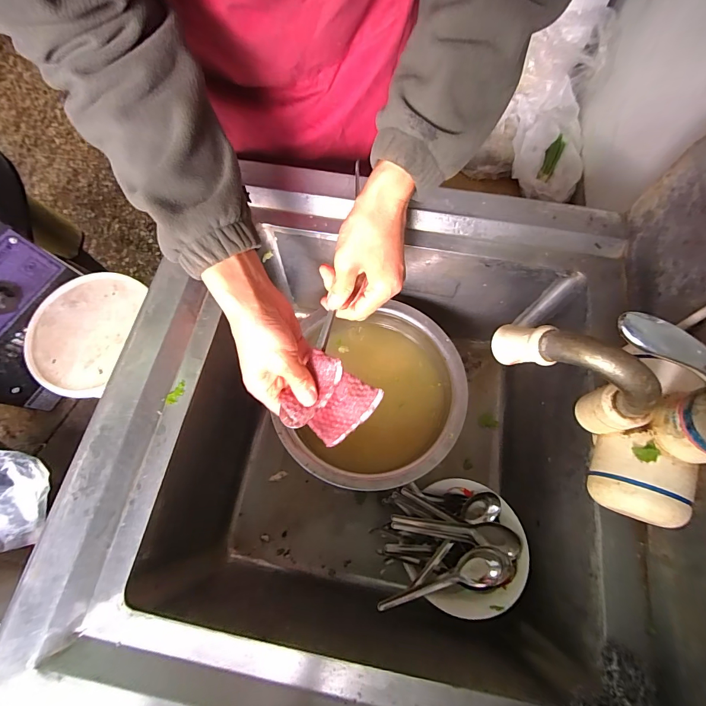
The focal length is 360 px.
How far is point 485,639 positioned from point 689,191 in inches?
20.85

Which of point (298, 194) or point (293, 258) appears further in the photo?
point (293, 258)

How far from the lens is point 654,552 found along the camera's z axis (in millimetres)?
323

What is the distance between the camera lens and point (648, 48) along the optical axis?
24.02 inches

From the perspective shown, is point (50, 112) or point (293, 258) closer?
point (293, 258)

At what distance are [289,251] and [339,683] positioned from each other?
475 mm

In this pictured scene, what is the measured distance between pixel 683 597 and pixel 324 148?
2.033 feet

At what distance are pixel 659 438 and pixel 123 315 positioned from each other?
27.69 inches

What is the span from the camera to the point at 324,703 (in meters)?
0.293

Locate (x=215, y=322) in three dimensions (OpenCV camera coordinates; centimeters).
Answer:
(-15.9, -3.5, 41.3)

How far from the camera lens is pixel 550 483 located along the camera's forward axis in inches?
17.36

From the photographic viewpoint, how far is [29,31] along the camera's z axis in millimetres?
250

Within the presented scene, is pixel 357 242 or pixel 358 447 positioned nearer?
pixel 357 242

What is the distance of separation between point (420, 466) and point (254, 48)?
517mm

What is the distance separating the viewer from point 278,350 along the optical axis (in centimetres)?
34.7

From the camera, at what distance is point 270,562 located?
543 millimetres

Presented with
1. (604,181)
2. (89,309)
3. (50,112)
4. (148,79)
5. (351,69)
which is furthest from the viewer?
(50,112)

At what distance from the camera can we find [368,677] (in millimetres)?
295

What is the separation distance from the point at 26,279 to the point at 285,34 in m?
0.525

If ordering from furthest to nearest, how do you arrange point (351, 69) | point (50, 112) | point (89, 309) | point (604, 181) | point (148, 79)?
point (50, 112) → point (604, 181) → point (89, 309) → point (351, 69) → point (148, 79)

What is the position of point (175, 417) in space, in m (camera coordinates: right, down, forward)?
(-0.186, 0.068, 0.376)

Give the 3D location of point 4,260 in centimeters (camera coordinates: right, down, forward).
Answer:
(-50.9, -13.5, 52.3)

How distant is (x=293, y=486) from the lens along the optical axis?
1.913 ft
